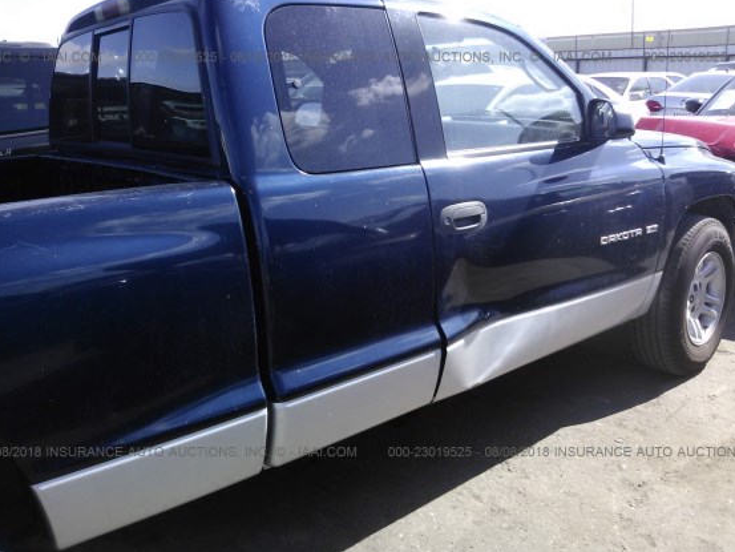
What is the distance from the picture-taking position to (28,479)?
1.77 m

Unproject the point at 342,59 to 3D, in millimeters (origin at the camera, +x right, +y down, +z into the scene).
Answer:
(-86, -742, 2435)

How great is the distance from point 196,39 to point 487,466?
2.15 m

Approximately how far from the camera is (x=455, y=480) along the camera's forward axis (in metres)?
3.07

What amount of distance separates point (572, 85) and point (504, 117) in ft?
1.59

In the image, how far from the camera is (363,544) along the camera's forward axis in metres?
2.66

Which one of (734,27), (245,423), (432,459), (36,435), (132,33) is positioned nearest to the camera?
(36,435)

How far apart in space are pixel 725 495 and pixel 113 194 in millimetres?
2690

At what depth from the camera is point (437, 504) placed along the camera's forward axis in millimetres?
2897

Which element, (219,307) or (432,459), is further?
(432,459)

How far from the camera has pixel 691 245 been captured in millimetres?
3721

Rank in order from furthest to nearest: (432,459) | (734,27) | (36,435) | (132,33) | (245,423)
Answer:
1. (734,27)
2. (432,459)
3. (132,33)
4. (245,423)
5. (36,435)

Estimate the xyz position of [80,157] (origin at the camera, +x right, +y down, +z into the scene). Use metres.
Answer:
(-1.26, -0.52, 3.12)

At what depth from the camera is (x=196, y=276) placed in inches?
77.2

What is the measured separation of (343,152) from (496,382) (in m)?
2.10

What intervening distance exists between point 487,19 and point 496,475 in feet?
6.44

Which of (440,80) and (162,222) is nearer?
(162,222)

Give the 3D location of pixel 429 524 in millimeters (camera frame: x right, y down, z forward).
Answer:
(247, 982, 2765)

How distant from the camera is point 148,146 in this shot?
2.68 m

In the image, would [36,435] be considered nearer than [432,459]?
Yes

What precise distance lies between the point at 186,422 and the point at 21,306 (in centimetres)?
56

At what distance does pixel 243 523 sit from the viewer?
2.80m

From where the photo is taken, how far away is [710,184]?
12.5ft
